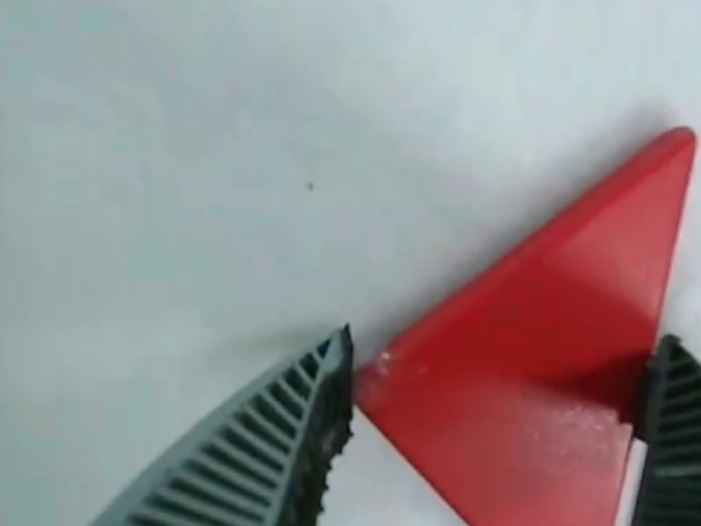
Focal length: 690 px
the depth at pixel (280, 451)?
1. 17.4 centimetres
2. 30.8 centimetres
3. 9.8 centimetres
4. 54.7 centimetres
3
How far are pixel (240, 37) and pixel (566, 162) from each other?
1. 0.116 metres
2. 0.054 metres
2
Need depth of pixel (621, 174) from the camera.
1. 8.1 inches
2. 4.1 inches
2
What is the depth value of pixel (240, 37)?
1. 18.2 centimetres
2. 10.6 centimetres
2
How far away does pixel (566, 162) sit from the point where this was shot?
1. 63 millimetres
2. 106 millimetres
2
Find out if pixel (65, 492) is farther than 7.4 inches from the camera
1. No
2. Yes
1
